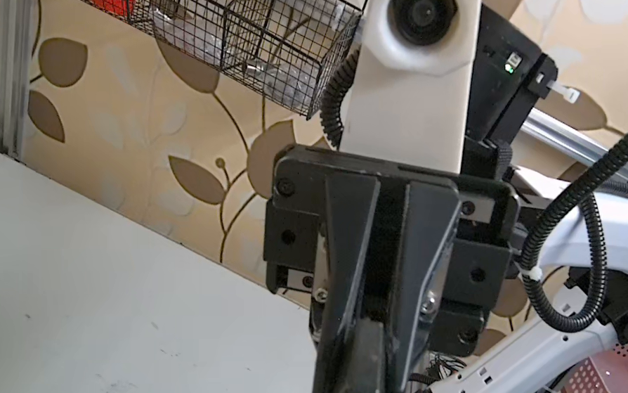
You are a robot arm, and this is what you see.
1. Along the viewing direction, how far away is the spot at <53, 301>? No need to be exact.
62 centimetres
2. Is the spot at <487, 241> nearer to the point the photo was taken from than the spot at <190, 33>? Reply YES or NO.
YES
3. Say which is more distant from the camera: the spot at <184, 380> or the spot at <419, 115>.
The spot at <184, 380>
4. Tell me the distance from the camera to the spot at <180, 33>. No need to be exact.
59 centimetres
